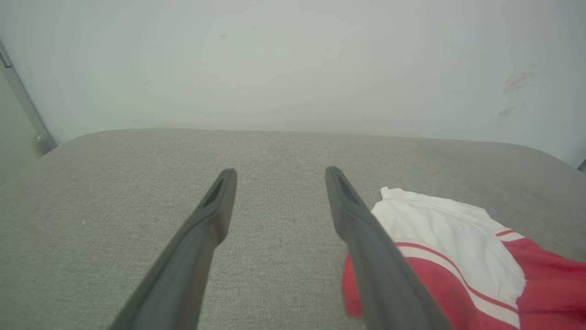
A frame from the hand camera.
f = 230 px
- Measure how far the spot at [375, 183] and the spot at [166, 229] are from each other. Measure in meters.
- approx 0.28 meters
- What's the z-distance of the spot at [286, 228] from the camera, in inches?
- About 10 inches from the camera.
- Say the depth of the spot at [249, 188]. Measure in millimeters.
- About 304 millimeters.
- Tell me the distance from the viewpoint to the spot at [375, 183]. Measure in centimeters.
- It's about 33 centimeters away.
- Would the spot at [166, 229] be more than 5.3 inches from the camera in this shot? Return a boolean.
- True
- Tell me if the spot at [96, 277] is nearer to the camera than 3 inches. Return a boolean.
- False
